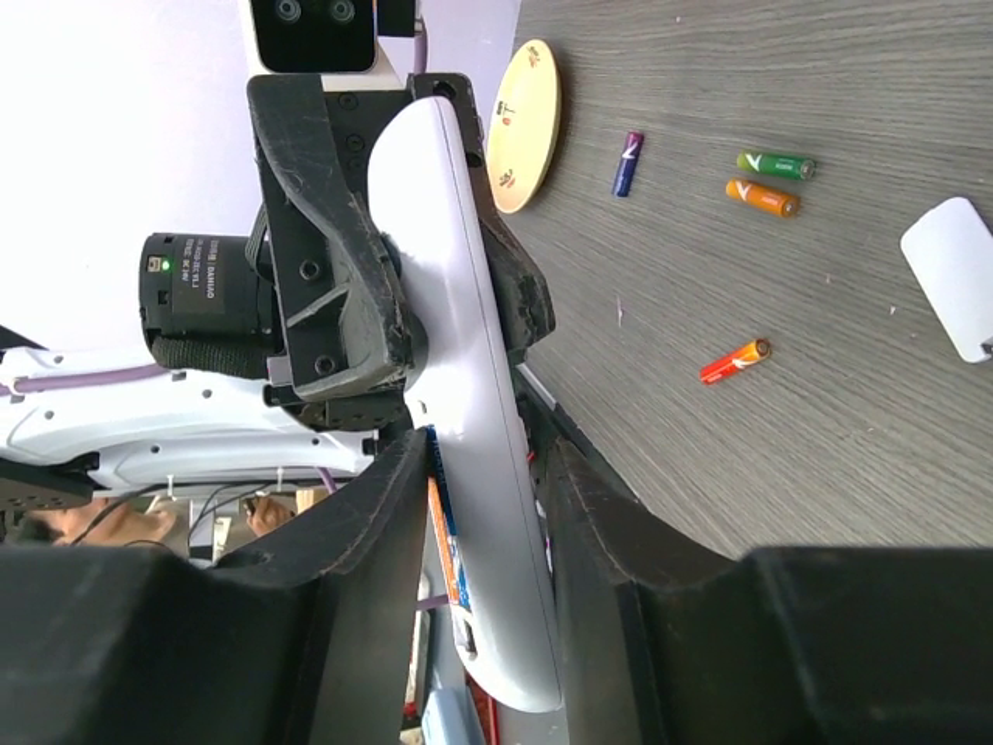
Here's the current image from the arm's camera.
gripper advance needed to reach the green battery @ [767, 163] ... 7 in
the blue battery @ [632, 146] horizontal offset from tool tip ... right: 4 in
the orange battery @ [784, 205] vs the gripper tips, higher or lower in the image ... higher
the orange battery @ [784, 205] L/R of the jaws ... right
